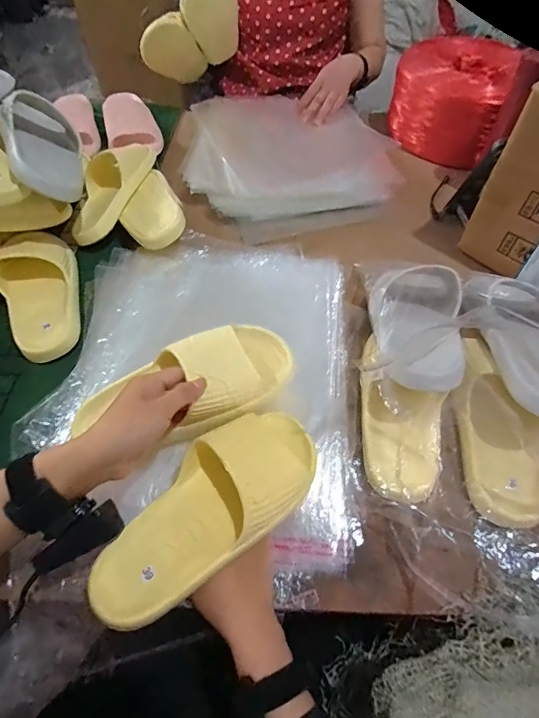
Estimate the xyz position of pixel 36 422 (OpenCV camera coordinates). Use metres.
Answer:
(-0.266, 0.073, 0.471)

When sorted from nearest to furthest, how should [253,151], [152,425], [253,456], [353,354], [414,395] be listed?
[152,425] < [253,456] < [414,395] < [353,354] < [253,151]

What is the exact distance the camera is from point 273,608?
0.39 meters

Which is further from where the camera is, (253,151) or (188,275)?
(253,151)

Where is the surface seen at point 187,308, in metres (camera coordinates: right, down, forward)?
(-0.113, -0.070, 0.569)

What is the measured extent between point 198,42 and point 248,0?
22.6 centimetres

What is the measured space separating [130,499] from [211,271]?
12.89 inches

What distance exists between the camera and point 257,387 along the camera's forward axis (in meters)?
0.44

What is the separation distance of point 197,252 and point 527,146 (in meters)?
0.45

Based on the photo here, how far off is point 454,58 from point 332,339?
25.59 inches

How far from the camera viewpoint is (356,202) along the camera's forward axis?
2.330 feet

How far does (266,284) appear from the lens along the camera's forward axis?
581 mm

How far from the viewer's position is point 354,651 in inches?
18.62

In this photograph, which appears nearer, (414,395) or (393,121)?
(414,395)

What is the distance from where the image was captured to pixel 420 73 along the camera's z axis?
2.488 feet

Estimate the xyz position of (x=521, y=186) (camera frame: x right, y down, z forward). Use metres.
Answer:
(0.319, -0.218, 0.522)

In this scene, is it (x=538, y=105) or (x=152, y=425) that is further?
(x=538, y=105)

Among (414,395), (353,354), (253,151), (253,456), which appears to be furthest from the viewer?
(253,151)

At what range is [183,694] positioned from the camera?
0.38 metres

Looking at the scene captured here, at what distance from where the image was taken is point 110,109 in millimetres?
785

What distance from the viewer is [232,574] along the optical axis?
15.45 inches

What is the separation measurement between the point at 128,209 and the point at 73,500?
48.2cm

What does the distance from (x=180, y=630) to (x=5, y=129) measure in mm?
660
